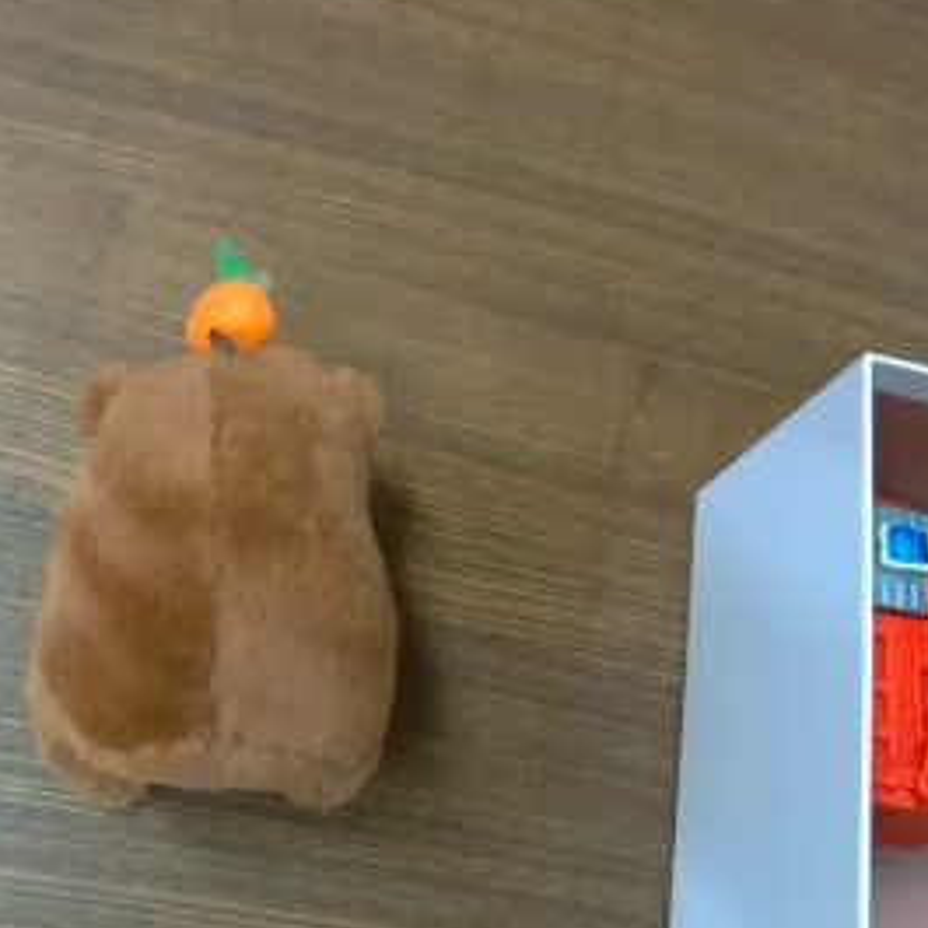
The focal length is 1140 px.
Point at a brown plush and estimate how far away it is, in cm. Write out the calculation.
Position in the image: (211, 660)
Endpoints: (210, 784), (217, 353)
Size in pixels = √((217 − 210)² + (784 − 353)²) = 431 px
True size ≈ 9.1 cm
Depth = focal length × true size ÷ size in pixels = 1140 × 9.1 ÷ 431 = 24.1 cm
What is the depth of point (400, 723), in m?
0.307
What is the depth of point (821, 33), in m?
0.423
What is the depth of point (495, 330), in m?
0.351
